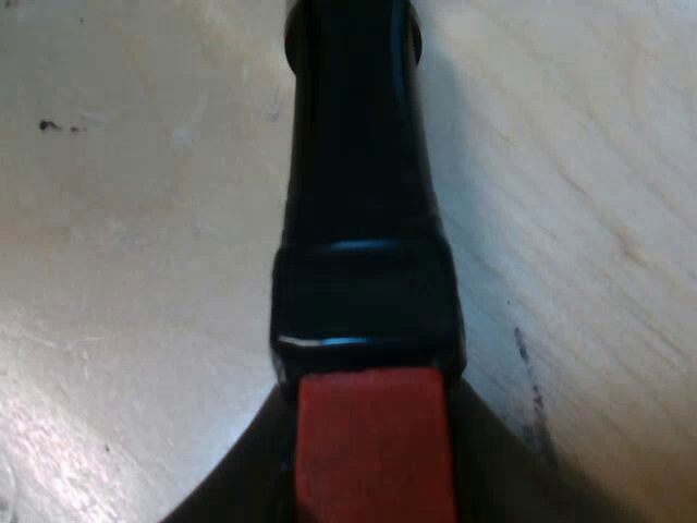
3D dist the surface at (632, 485) to the handle at (358, 217) (m): 0.079
the surface at (499, 56) observed depth (m): 0.159
far object the surface at (63, 217) vs the handle at (358, 217): surface at (63, 217)
the surface at (632, 485) range from camera (m): 0.131
the surface at (522, 474) vs the surface at (33, 208) farther: surface at (33, 208)
the surface at (668, 23) distance from lens (m): 0.162
the surface at (240, 275) distance from viewpoint (m): 0.142
